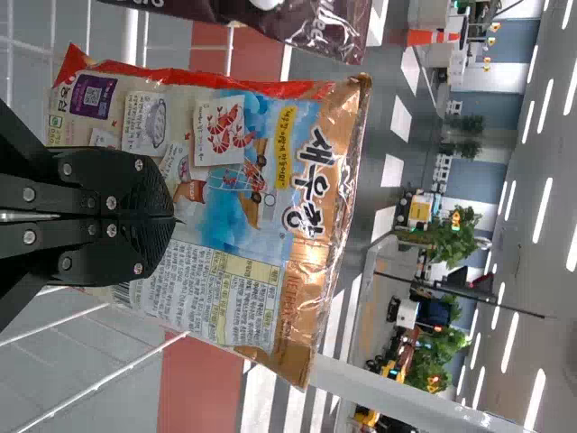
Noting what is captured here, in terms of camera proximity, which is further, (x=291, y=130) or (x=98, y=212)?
(x=291, y=130)

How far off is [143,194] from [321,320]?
115mm

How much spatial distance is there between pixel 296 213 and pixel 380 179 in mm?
5361

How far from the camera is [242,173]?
19.3 cm

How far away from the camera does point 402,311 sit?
23.349ft

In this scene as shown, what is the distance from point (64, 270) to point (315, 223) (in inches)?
4.51

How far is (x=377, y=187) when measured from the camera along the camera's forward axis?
528.9 centimetres

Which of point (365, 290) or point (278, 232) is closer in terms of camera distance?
point (278, 232)

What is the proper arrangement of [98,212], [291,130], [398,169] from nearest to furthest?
[98,212] < [291,130] < [398,169]

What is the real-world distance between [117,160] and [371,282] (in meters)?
5.98

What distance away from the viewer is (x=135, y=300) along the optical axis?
0.722 feet

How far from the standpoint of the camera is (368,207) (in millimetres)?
5068

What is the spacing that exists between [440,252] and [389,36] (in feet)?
13.60

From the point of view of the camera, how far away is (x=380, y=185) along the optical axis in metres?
5.37

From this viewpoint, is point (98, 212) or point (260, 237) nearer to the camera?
point (98, 212)

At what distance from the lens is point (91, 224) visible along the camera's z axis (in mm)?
118

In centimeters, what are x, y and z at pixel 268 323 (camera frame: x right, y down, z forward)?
(-1.3, 6.1, 19.7)

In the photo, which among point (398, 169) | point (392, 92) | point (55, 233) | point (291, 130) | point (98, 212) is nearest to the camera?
point (55, 233)

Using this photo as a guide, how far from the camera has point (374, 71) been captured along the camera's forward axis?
4168 mm

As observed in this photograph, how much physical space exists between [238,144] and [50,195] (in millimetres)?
106

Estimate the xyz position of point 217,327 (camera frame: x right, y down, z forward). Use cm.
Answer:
(-4.3, 6.5, 20.5)

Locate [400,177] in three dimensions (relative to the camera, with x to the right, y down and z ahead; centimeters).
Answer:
(195.6, -67.3, 642.6)

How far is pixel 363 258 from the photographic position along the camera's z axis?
5.39 meters
